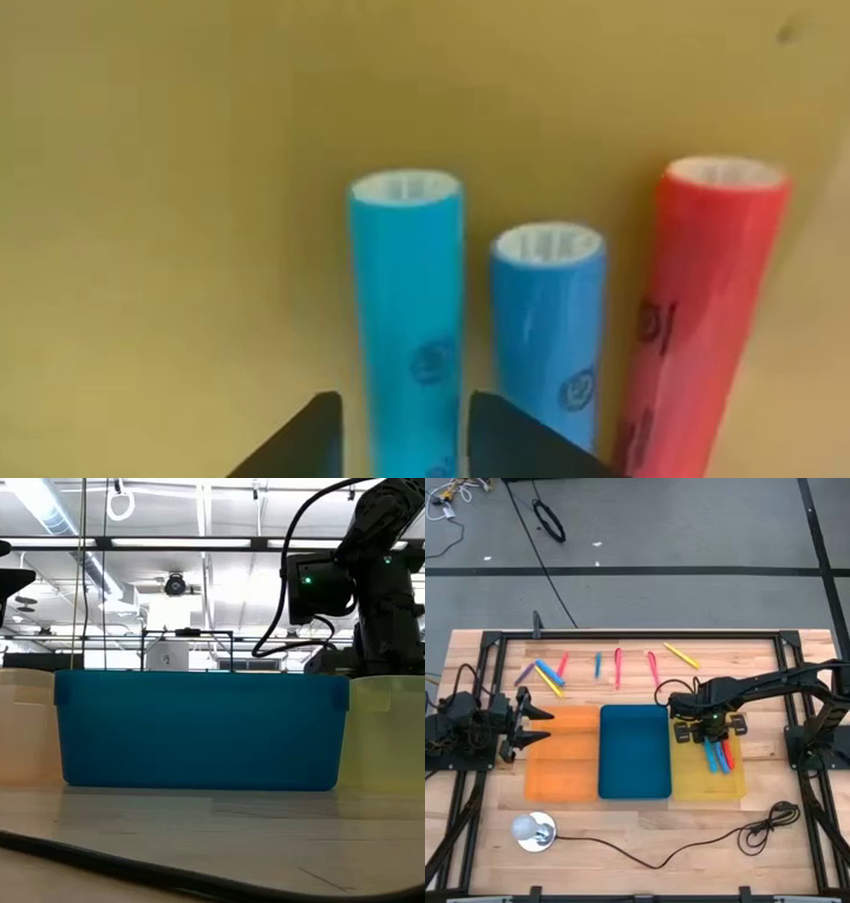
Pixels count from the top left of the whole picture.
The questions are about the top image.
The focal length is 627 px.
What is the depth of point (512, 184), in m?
0.109
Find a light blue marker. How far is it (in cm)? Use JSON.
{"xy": [407, 417], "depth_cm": 10.7}
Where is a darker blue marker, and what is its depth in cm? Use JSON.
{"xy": [551, 330], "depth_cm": 10.2}
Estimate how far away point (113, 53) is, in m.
0.099
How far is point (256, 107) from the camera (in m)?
0.103
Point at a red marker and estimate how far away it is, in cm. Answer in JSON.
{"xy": [703, 320], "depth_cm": 10.2}
